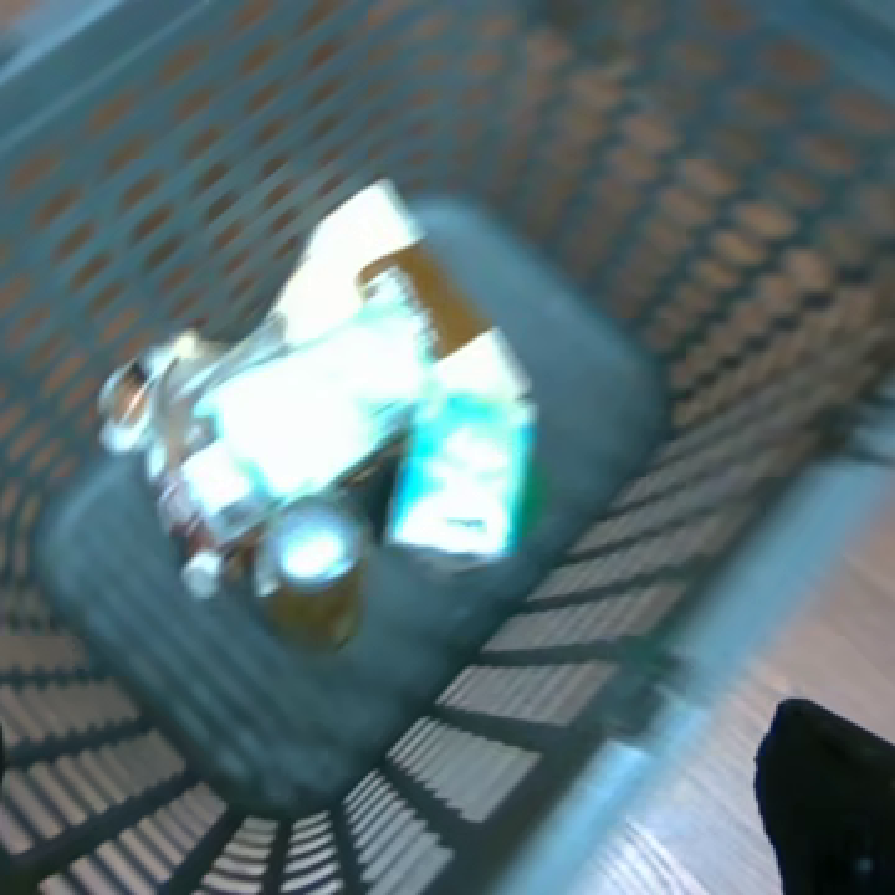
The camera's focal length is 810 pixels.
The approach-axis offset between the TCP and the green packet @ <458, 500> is 24.1 cm.
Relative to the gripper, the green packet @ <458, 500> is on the right.
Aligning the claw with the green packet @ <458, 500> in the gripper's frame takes 3.9 cm to the right and 10.6 cm down.
